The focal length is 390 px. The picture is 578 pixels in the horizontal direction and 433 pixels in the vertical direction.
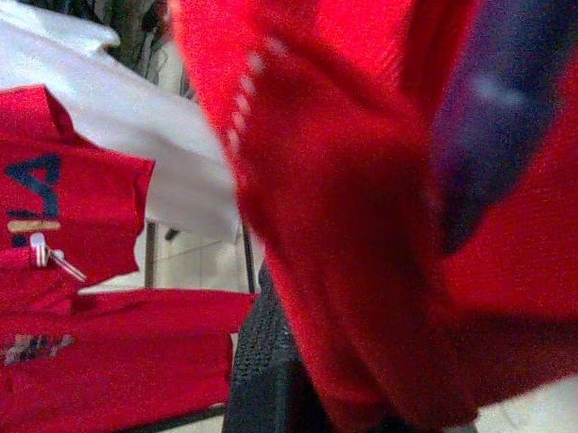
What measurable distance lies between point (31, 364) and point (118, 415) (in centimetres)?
21.1

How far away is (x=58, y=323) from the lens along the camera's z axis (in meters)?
0.572

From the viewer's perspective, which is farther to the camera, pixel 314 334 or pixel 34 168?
pixel 34 168

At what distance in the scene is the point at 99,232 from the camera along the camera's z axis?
72.0cm

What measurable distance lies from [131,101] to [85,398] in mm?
599

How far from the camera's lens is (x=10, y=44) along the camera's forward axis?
689 millimetres

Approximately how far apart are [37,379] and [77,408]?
10.3 centimetres

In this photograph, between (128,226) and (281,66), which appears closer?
(281,66)

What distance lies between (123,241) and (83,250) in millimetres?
71

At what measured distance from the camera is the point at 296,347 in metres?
0.060

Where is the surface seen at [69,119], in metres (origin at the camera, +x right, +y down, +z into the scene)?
(-0.381, -0.169, 0.658)

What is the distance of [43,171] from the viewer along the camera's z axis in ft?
2.154

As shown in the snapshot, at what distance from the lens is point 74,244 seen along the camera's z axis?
70.5cm

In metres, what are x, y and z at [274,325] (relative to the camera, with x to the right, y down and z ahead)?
(-0.003, 0.019, 0.065)

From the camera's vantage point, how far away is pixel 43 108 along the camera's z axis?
60.9 cm

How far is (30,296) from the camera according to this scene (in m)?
0.541

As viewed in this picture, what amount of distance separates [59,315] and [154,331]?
0.153m

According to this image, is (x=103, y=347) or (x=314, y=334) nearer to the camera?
(x=314, y=334)

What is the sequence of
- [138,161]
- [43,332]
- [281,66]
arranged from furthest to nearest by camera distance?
[138,161], [43,332], [281,66]

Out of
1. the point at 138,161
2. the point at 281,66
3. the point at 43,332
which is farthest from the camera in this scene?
the point at 138,161

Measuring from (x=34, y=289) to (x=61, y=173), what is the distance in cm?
22.7

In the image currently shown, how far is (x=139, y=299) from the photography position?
65.8 centimetres

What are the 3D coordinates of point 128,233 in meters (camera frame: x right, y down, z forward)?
(-0.315, 0.033, 0.747)
